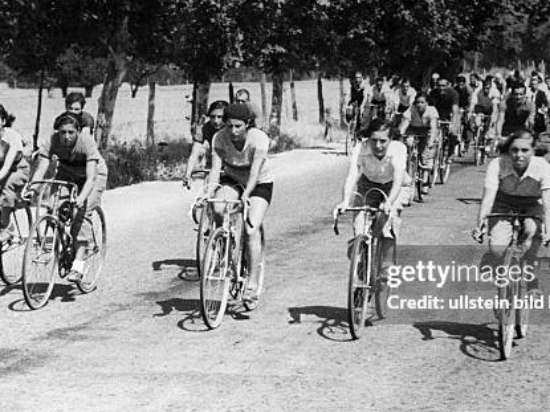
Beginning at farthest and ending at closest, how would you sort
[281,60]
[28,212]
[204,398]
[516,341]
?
1. [281,60]
2. [28,212]
3. [516,341]
4. [204,398]

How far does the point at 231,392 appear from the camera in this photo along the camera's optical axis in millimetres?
7042

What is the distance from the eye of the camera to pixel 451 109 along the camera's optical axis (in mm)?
21518

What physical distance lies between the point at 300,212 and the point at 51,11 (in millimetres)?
8946

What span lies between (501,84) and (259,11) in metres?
14.0

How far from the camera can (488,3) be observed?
116ft

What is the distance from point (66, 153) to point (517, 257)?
14.1 feet

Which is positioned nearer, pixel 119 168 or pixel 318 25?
pixel 119 168

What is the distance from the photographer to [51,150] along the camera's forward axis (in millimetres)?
10394

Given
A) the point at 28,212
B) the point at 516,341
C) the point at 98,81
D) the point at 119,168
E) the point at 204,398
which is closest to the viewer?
the point at 204,398

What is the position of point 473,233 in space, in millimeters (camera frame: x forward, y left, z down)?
(8386, -1490, 209)

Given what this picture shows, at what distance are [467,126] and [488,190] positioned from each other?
56.8 feet

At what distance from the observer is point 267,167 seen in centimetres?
974

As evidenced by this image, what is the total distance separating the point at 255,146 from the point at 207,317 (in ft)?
5.27

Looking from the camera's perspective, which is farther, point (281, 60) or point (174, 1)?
point (281, 60)

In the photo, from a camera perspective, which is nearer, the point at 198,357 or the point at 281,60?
the point at 198,357

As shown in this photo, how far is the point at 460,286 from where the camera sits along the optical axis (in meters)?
11.0

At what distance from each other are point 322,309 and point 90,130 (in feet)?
12.1

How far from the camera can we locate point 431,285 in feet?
36.8

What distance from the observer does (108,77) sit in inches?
970

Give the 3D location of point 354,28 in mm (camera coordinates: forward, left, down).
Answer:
(33334, -2366, -5285)

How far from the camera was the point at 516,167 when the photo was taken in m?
8.58

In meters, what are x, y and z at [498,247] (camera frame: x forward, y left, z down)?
(8.28, -1.66, 0.30)
